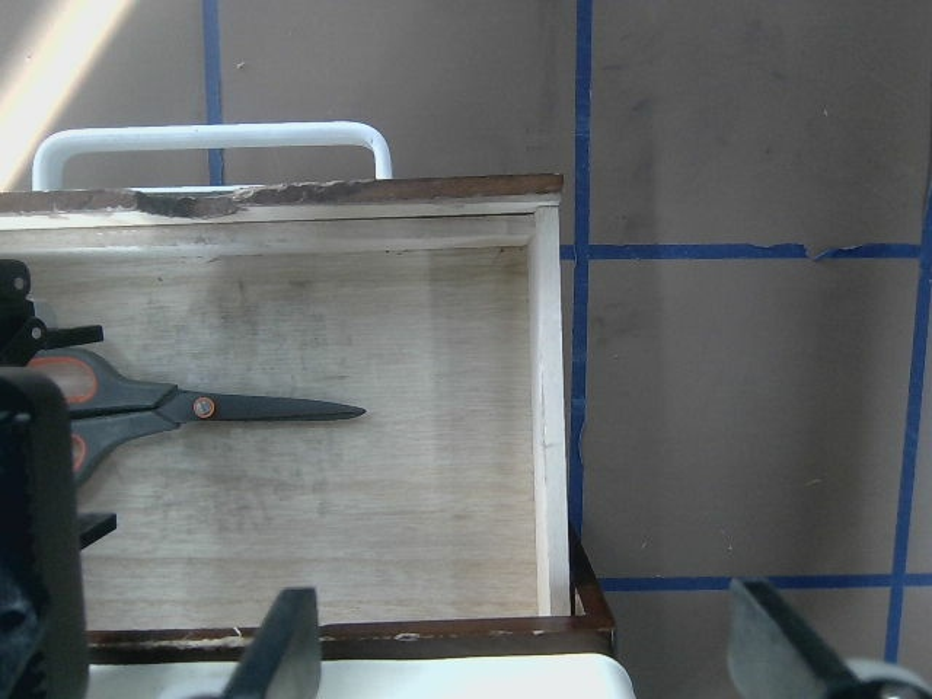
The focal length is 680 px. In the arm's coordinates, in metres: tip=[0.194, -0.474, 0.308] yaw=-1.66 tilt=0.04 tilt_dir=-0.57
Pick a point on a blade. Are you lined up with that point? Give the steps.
Blade: pixel (190, 407)
Where the gripper would land: (489, 439)
Offset right in the image ~ -0.151 m
Offset up in the image ~ 0.022 m
Image right, in the arm's axes = (cos(yaw), sin(yaw)) = (cos(-1.66), sin(-1.66)) = (-0.089, -0.996)
Image up, in the arm's axes = (-sin(yaw), cos(yaw)) = (0.996, -0.089)
Move = offset right * image right + offset up * image up = -0.151 * (-0.089, -0.996) + 0.022 * (0.996, -0.089) = (0.035, 0.148) m
Goal = tip + move = (0.194, -0.474) + (0.035, 0.148) = (0.229, -0.326) m
Length of the move = sqrt(0.035**2 + 0.148**2) = 0.152 m
Lined up (within 0.02 m)? 0.152 >= 0.02, so no
